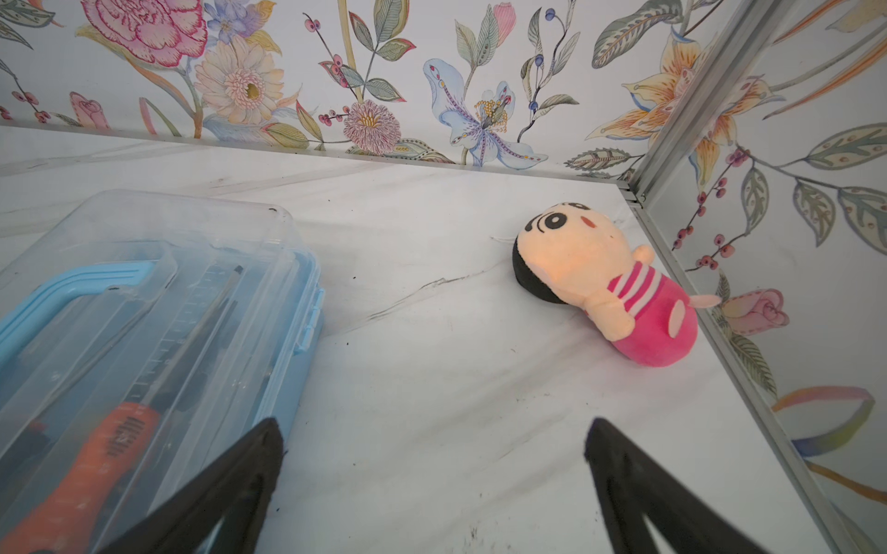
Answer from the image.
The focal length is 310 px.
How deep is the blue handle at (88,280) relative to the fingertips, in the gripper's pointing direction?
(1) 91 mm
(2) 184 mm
1
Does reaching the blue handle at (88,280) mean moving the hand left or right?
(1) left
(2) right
1
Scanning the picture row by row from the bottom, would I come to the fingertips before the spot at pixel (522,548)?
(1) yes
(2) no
2
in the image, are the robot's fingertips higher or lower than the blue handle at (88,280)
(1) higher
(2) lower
2
